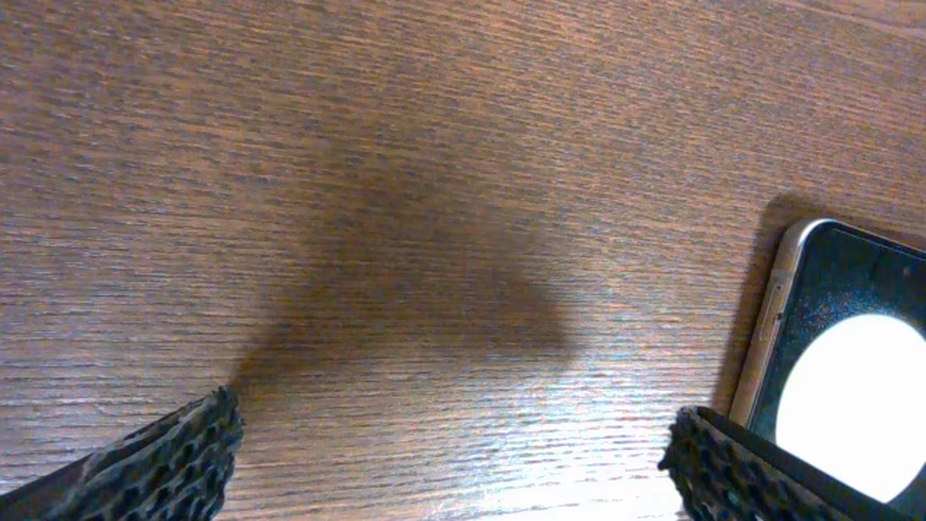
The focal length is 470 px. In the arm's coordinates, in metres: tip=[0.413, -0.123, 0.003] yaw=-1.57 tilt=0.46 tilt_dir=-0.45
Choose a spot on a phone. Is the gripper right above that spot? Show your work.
Phone: pixel (831, 391)
Spot straight below the gripper: (446, 403)
Gap right in the picture ≈ 0.106 m
Gap up in the picture ≈ -0.002 m
Picture right, in the arm's axes = (cos(yaw), sin(yaw)) = (cos(-1.57), sin(-1.57)) = (0.001, -1.000)
Picture up, in the arm's axes = (-sin(yaw), cos(yaw)) = (1.000, 0.001)
Move = gap right * picture right + gap up * picture up = 0.106 * (0.001, -1.000) + (-0.002) * (1.000, 0.001) = (-0.002, -0.106) m
Target = tip + move = (0.413, -0.123) + (-0.002, -0.106) = (0.411, -0.229) m
Distance to move = sqrt((-0.002)^2 + (-0.106)^2) = 0.106 m
Lined up (within 0.02 m)? 0.106 >= 0.02, so no
